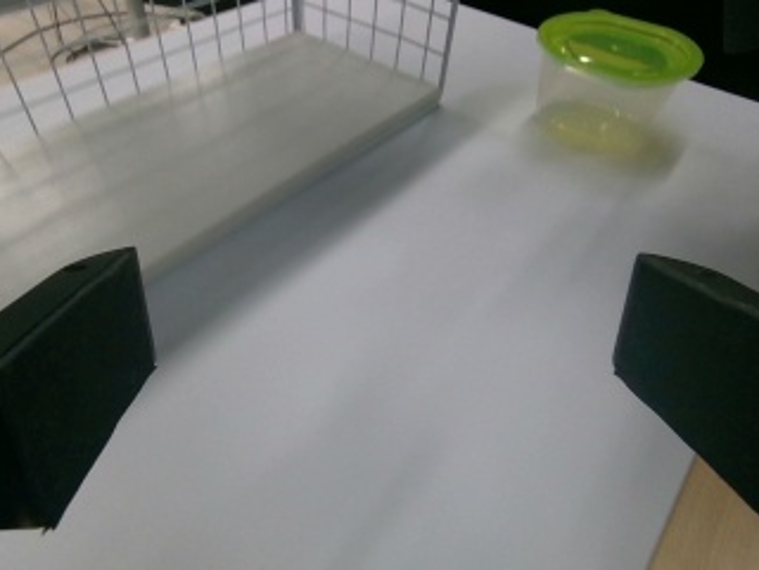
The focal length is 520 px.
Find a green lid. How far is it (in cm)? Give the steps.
Location: (629, 51)
Opposite edges: (542, 27), (696, 68)
Size in the image = √((696 - 542)² + (68 - 27)²) = 159 px
True size ≈ 9.9 cm
Depth = focal length × true size / size in the image = 520 × 9.9 / 159 = 32.4 cm
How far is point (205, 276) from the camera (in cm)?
26.7
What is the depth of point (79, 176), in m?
0.29
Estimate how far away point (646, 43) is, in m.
0.35
